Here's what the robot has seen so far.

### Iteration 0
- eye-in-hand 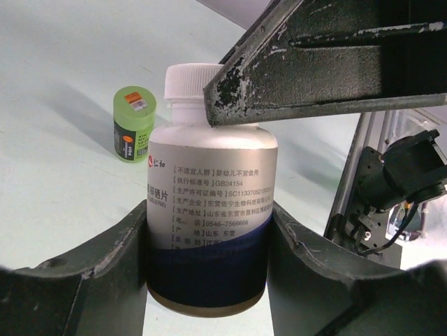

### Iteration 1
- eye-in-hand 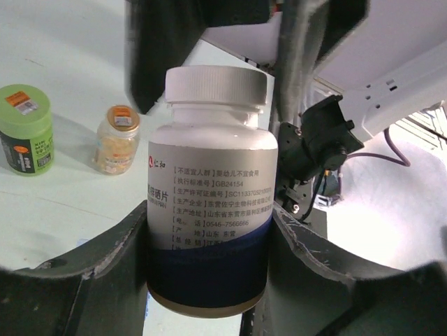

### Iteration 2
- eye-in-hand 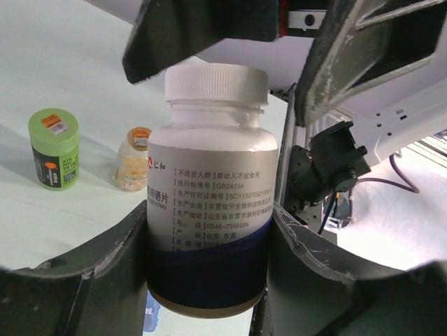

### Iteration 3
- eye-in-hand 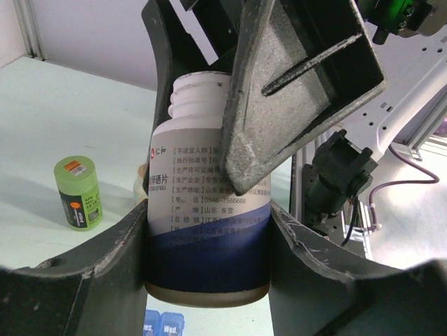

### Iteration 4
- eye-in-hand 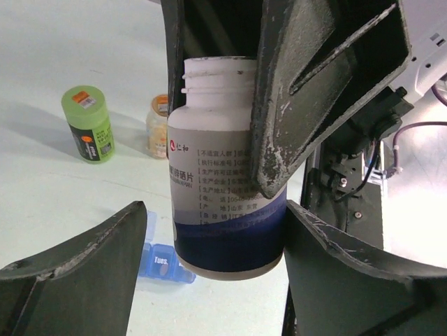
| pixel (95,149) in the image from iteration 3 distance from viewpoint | 56 centimetres. |
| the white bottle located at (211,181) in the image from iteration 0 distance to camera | 10 centimetres. |
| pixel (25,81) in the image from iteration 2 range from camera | 46 centimetres. |
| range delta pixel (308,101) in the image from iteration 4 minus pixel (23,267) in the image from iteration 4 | 4 centimetres. |
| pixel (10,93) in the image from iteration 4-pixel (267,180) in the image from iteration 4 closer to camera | Pixel (267,180) in the image from iteration 4. |
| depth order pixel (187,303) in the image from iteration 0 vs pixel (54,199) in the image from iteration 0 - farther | Pixel (54,199) in the image from iteration 0. |
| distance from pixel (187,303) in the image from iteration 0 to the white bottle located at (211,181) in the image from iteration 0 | 5 centimetres. |
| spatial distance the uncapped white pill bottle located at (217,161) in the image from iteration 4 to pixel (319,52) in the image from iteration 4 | 5 centimetres. |
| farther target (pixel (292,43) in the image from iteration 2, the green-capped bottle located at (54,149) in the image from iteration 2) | Pixel (292,43) in the image from iteration 2. |
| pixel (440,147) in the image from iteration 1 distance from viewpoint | 84 centimetres. |
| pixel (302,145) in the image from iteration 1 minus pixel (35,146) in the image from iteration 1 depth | 18 centimetres. |
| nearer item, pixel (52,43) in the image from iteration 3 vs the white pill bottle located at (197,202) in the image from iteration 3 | The white pill bottle located at (197,202) in the image from iteration 3. |
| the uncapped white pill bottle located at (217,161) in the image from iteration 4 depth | 11 centimetres. |
